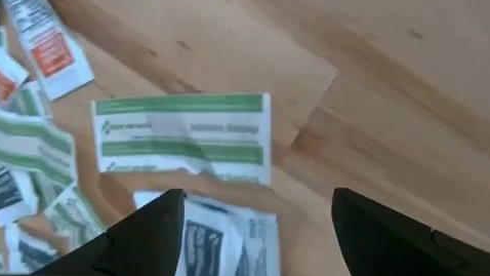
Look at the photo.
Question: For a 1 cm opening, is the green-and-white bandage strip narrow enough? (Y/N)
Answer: N

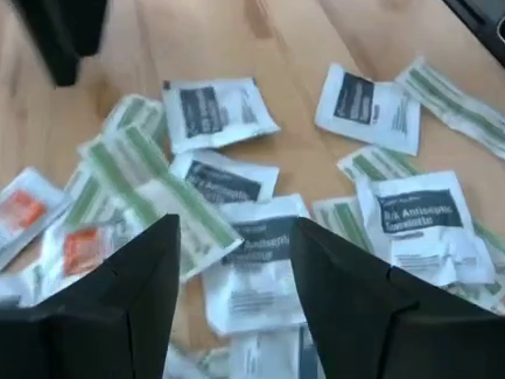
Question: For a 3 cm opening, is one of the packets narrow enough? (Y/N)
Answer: N

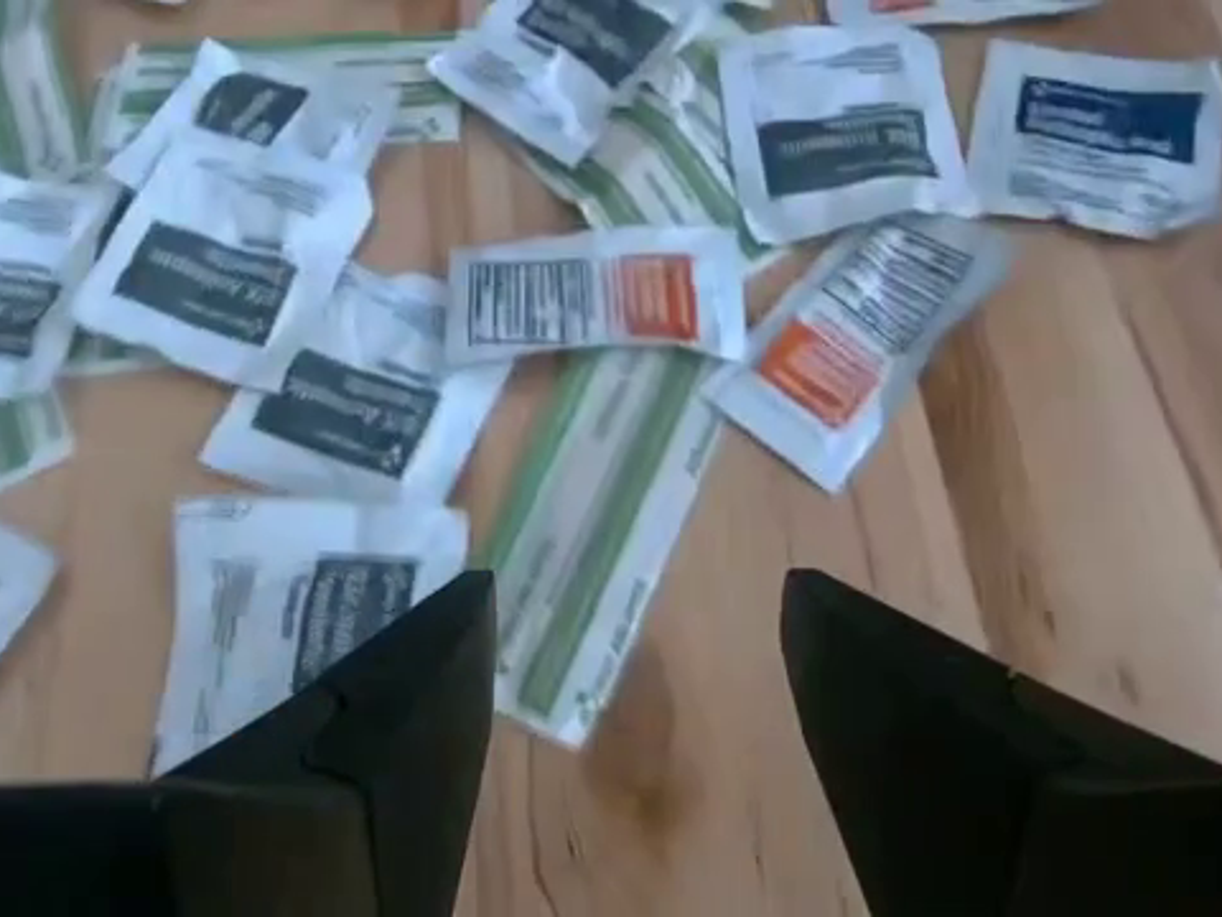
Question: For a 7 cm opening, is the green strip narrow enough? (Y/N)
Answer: Y

